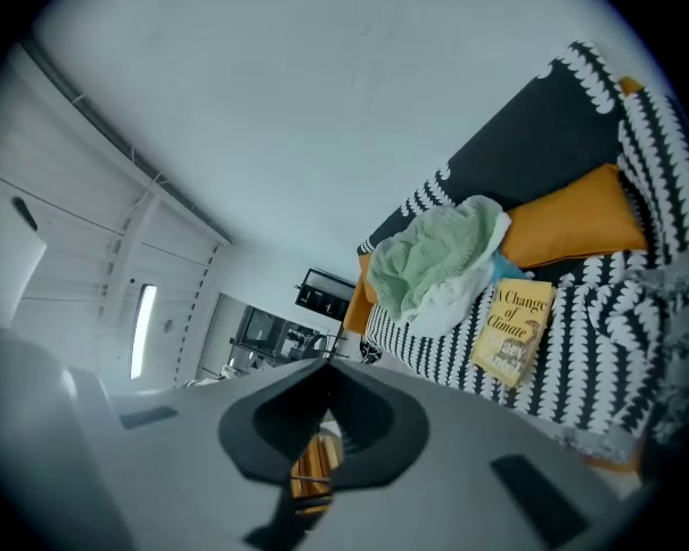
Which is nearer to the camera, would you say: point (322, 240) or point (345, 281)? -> Point (322, 240).
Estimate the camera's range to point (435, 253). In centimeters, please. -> 54.6 centimetres.
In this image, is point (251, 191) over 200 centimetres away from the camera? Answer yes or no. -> No.
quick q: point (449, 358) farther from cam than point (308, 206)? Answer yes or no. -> No.
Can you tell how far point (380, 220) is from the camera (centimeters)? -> 91.8 centimetres.
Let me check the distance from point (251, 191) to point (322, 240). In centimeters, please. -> 72.9 centimetres.
